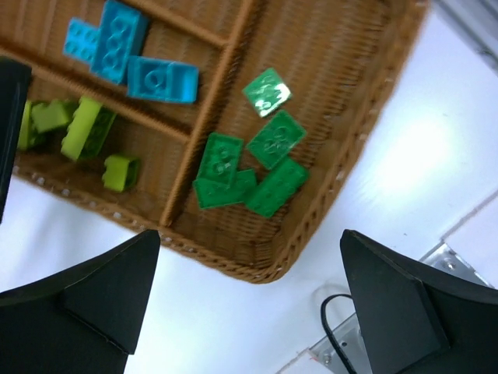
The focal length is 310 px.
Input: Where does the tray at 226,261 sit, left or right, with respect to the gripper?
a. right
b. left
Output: b. left
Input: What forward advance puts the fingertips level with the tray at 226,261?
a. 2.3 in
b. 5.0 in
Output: a. 2.3 in
